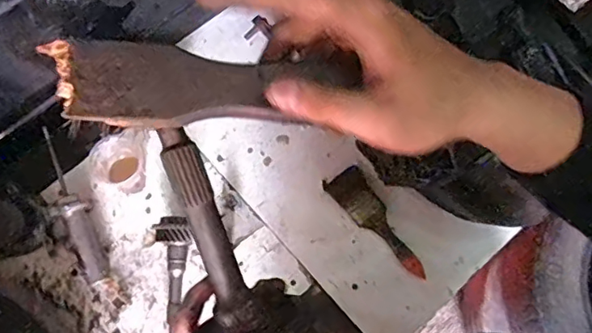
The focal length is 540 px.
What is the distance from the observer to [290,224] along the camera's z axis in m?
0.765

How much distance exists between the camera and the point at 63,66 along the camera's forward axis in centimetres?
27.2

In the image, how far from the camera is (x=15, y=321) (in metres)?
0.655

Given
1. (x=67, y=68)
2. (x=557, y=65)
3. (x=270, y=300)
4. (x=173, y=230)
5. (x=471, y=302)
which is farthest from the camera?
(x=471, y=302)

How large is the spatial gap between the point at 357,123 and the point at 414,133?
3.1 cm

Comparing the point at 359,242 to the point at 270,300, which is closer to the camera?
the point at 270,300

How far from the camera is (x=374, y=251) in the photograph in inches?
29.45

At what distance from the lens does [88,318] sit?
730mm

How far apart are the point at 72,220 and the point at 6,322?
14.9 cm

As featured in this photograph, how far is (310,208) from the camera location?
773 millimetres

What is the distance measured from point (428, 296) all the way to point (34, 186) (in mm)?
554

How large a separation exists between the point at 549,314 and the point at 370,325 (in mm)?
365

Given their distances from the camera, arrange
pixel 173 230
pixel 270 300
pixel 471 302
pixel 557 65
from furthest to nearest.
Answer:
1. pixel 471 302
2. pixel 173 230
3. pixel 557 65
4. pixel 270 300

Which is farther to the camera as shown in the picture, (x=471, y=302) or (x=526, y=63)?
(x=471, y=302)

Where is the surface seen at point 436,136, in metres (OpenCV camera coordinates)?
(0.074, -0.016, 0.288)

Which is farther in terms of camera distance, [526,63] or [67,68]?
[526,63]

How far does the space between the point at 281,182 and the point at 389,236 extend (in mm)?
171

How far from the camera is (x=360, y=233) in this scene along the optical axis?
75.6 centimetres

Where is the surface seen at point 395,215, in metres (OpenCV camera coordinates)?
(0.138, 0.068, 0.761)

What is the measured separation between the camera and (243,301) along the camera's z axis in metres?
0.322

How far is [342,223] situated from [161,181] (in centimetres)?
27.2

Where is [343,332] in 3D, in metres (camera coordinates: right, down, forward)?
(0.062, 0.216, 0.708)

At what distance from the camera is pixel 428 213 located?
75.5 cm
